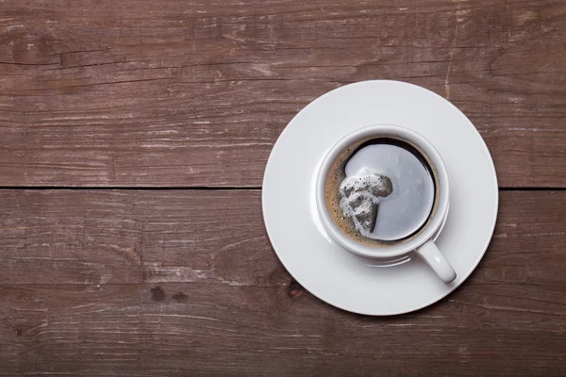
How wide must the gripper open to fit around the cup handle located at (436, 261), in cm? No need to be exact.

1

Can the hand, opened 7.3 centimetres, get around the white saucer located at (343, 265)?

No

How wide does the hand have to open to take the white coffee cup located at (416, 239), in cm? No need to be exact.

8

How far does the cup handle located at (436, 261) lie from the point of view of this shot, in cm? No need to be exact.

60

